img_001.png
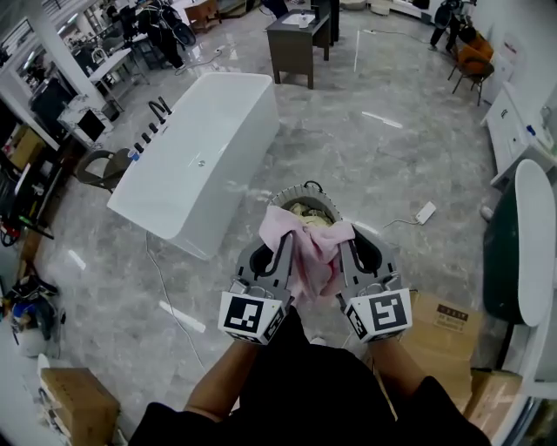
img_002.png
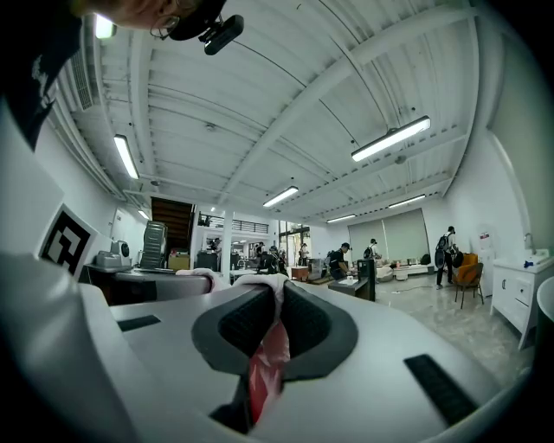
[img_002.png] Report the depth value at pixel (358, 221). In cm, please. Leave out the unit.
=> 474
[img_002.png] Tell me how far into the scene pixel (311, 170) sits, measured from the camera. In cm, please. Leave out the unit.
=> 259
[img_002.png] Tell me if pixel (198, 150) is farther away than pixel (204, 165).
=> no
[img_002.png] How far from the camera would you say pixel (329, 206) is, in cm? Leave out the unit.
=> 452
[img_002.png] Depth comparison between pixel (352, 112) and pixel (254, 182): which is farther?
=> pixel (254, 182)
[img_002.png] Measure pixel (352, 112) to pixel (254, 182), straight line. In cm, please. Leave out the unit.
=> 241
